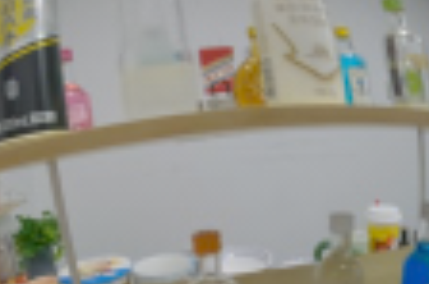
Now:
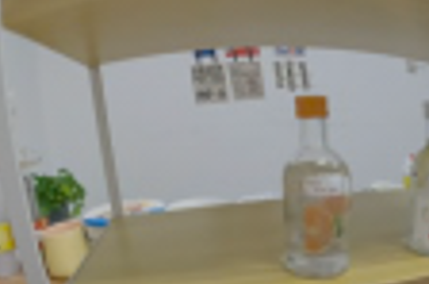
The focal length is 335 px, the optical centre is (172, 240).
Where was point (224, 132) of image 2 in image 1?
[204, 169]
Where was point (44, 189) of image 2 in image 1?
[28, 232]
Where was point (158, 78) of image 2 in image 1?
hidden
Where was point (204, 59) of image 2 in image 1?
hidden
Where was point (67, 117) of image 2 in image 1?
hidden
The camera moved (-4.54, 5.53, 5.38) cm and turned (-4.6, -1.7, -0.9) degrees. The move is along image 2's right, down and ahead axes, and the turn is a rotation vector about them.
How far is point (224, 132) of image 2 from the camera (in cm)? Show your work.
Match in image 1: (204, 169)
Lens distortion: too large to triangulate
Estimated depth ≈ 187.1 cm
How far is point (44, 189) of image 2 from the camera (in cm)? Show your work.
Match in image 1: (28, 232)
Lens distortion: too large to triangulate
Estimated depth ≈ 128.2 cm
